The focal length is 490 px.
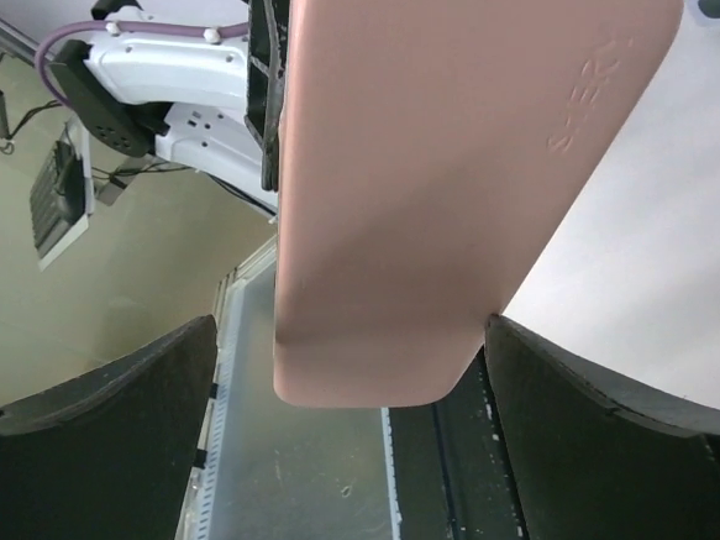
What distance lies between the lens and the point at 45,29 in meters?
0.68

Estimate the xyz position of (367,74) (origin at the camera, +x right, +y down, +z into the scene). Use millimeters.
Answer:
(1, -35, 87)

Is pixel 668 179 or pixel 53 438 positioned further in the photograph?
pixel 668 179

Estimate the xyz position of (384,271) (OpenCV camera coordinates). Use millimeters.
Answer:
(6, 0, 126)

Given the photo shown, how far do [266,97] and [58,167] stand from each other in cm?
75.7

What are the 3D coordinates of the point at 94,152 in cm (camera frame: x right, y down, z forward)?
(-46.6, -20.6, 83.3)

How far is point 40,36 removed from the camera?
68.9 cm

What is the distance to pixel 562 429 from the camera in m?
0.09

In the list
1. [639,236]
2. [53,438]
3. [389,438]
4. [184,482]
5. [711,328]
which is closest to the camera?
[53,438]

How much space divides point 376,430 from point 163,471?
45.9 cm

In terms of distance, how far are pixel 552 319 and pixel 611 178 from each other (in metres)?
0.15

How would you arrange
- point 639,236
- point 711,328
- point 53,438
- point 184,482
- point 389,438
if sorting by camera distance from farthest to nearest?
point 389,438
point 639,236
point 711,328
point 184,482
point 53,438

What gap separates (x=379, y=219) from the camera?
0.11m

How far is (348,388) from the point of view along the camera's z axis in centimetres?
16.6

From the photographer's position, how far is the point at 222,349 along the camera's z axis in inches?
37.19

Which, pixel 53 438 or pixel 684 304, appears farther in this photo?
pixel 684 304

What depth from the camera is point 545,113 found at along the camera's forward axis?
3.80 inches

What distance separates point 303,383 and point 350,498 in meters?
0.41

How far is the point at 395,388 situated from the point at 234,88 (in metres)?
0.27

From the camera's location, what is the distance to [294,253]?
4.68 inches

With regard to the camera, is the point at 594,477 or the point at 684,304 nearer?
the point at 594,477

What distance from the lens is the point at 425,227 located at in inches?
4.56

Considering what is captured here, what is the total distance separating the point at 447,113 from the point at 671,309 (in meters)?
0.36
